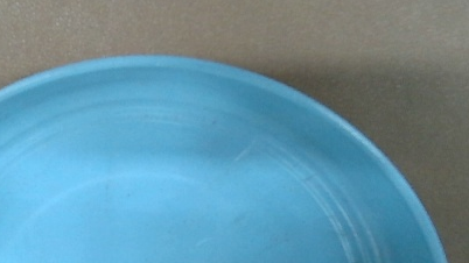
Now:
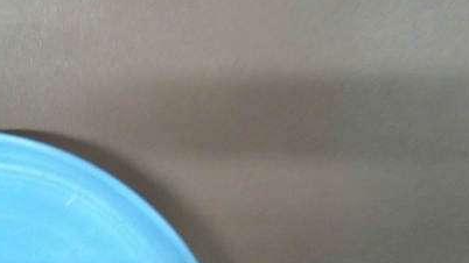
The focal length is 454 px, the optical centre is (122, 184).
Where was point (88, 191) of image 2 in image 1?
[272, 138]
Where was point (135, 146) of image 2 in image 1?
[324, 83]
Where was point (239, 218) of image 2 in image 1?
[446, 170]
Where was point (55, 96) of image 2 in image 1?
[226, 21]
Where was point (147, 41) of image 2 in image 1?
out of view
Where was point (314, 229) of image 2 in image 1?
out of view
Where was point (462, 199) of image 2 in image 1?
out of view
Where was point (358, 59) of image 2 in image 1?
out of view
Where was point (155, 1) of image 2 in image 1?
out of view
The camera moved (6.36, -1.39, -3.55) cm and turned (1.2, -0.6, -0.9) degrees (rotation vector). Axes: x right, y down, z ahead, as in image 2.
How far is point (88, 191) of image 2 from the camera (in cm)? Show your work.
Same point in image 1: (272, 138)
Lens distortion: small
Corrected for the turn = (272, 138) rotated by (-1.2, 0.6, 0.9) degrees = (278, 150)
Disparity in x = 278 - 88 = 190 px
Pixels from centre = 278 - 122 = 156 px
Depth = (focal length × move right - pixels from centre × move ahead) / disparity = (454 × 6.36 - 156 × (-3.55)) / 190 = (2887.44 - (-553.8)) / 190 = 3441.24 / 190 = 18.1 cm
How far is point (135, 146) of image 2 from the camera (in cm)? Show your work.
Same point in image 1: (324, 83)
Lens distortion: small
Corrected for the turn = (324, 83) rotated by (-1.2, 0.6, 0.9) degrees = (330, 96)
Disparity in x = 330 - 135 = 195 px
Pixels from centre = 330 - 122 = 208 px
Depth = (focal length × move right - pixels from centre × move ahead) / disparity = (454 × 6.36 - 208 × (-3.55)) / 195 = (2887.44 - (-738.4)) / 195 = 3625.84 / 195 = 18.6 cm
